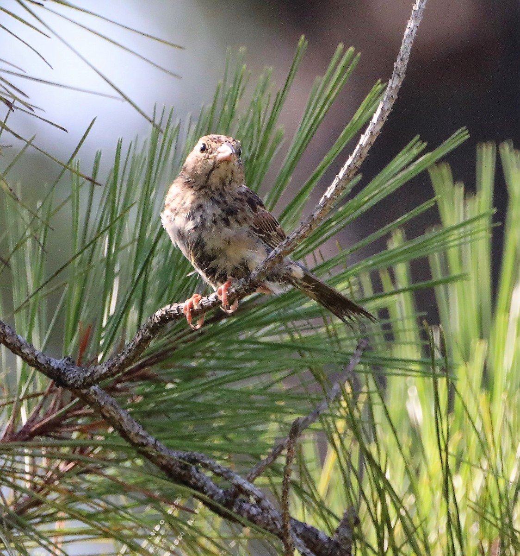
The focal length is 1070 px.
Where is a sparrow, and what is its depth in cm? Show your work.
Pixel: (234, 231)
Endpoints: (181, 169), (347, 323)
Size in the image = sqrt((347 - 181)**2 + (323 - 169)**2) = 226 px
Physical size ~ 12.9 cm
Depth = focal length * physical size / size in the image = 1070 * 12.9 / 226 = 61.1 cm
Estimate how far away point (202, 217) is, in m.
0.611
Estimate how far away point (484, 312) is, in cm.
57.6
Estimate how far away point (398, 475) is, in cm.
55.6
